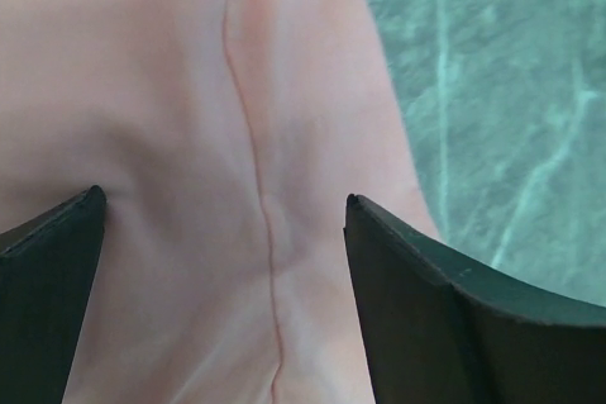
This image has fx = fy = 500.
Q1. how far from the fabric at (x=133, y=18) are the gripper tips right now
Report lengths in inches. Reply in plain English.
A1. Estimated at 2.6 inches.

